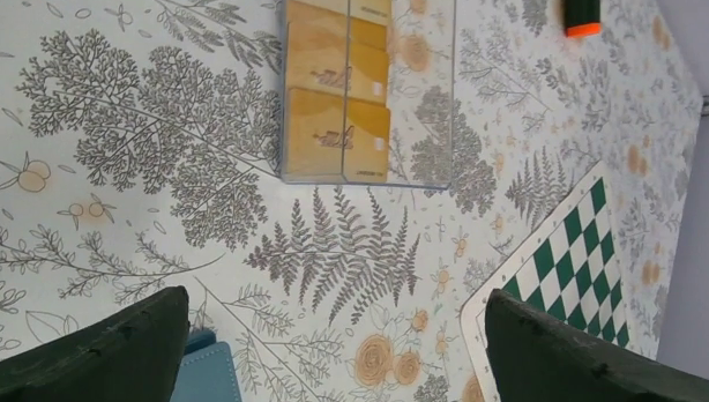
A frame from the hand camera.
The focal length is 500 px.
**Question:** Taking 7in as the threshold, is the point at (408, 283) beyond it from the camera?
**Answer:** Yes.

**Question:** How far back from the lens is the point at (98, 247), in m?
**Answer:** Approximately 0.240m.

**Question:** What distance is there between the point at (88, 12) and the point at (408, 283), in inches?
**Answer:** Approximately 10.9in.

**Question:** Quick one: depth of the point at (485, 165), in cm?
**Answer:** Approximately 46.1cm.

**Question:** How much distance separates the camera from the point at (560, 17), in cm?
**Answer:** Approximately 54.8cm.

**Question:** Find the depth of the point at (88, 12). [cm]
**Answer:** Approximately 23.7cm.

